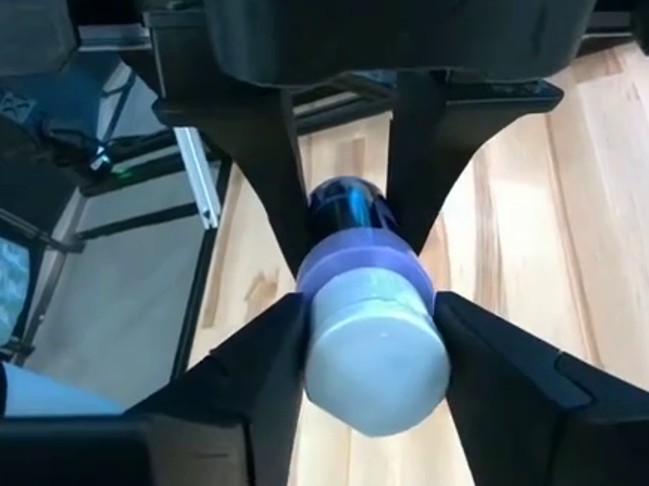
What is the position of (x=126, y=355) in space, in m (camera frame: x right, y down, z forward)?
(-0.705, 0.400, 1.750)

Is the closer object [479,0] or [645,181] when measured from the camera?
[479,0]

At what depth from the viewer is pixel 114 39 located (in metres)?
0.109

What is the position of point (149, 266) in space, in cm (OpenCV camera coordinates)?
(-68.4, 9.0, 192.6)

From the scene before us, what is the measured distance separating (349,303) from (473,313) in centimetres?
2.3

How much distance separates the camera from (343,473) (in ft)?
1.242

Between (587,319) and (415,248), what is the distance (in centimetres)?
26.4

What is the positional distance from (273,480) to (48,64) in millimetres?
91

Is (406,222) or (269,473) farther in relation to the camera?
(406,222)

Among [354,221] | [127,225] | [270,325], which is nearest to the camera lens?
[270,325]

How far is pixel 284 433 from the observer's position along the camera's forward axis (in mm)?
84

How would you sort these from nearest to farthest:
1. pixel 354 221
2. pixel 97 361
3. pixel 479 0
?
pixel 479 0 < pixel 354 221 < pixel 97 361

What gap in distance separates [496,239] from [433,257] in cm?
5.6

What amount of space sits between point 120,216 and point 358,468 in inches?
80.27

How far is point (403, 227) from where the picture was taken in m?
0.143

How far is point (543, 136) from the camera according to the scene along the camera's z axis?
43.9 centimetres

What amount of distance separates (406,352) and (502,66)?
0.165ft

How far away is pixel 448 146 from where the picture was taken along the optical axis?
12.6 centimetres

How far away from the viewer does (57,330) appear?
6.598 ft

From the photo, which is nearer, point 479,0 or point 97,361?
point 479,0

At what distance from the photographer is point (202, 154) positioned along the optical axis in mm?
587

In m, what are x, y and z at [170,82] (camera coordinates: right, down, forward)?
(-0.034, -0.036, 0.108)

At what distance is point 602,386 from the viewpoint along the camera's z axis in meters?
0.063
